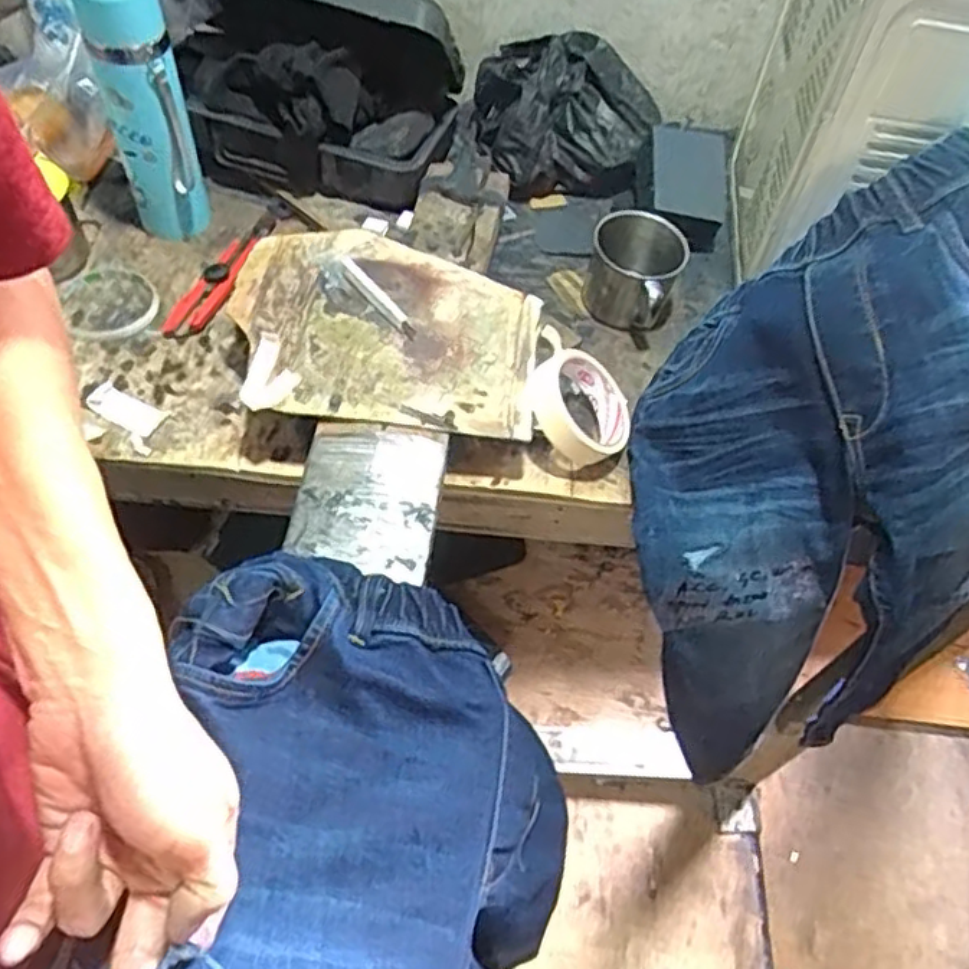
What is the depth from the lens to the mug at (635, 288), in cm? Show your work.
Edges: (651, 212), (613, 329)
Physical size across the view ≈ 11.2 cm
Size in the image = √((651 − 613)² + (329 − 212)²) = 123 px
Focal length ≈ 820 px
Depth = focal length × physical size / size in the image = 820 × 11.2 / 123 = 74.7 cm
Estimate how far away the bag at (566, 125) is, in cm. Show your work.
Edges: (471, 115), (661, 116)
Physical size across the view ≈ 19.6 cm
Size in the image = √((661 − 471)² + (116 − 115)²) = 190 px
Depth = focal length × physical size / size in the image = 820 × 19.6 / 190 = 84.6 cm
